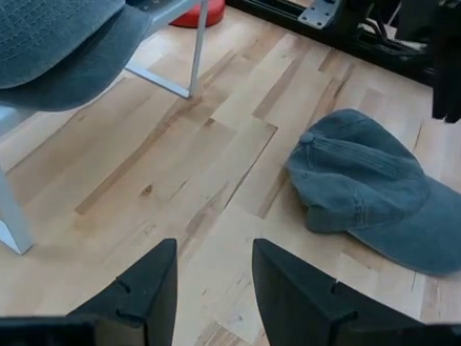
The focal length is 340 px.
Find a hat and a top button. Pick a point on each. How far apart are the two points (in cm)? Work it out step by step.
Hat: at (370, 196), depth ≈ 38.8 cm
Top button: at (307, 137), depth ≈ 44.2 cm
Difference in the image plane ≈ 9.3 cm
Depth difference = 44.2 − 38.8 = 5.4 cm
Distance = √(difference in the image plane² + depth difference²) = √(9.3² + 5.4²) = 10.8 cm
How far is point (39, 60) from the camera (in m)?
0.211
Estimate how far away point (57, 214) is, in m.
0.385
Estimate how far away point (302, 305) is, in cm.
7.0
